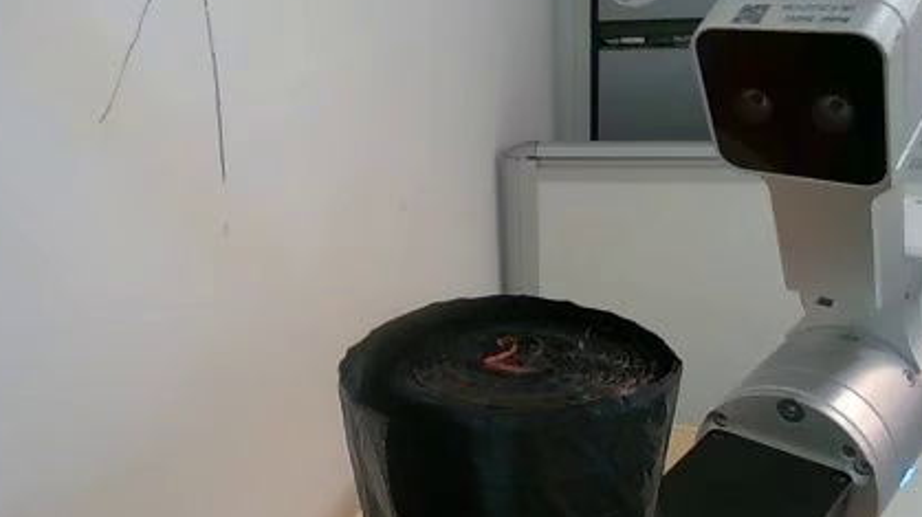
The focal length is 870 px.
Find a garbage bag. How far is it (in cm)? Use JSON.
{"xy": [516, 487], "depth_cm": 11.9}
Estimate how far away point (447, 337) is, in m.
0.139
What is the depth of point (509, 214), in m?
0.873
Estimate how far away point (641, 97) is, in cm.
110.7
